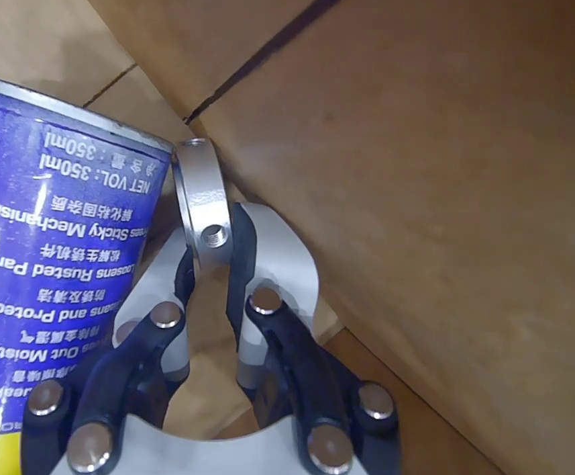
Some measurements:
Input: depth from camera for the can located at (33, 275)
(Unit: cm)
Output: 7.8 centimeters
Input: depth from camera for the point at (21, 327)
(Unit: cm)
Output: 8.0 centimeters
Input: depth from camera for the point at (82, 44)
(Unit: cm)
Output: 11.5 centimeters
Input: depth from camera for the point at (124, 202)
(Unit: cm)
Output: 8.9 centimeters
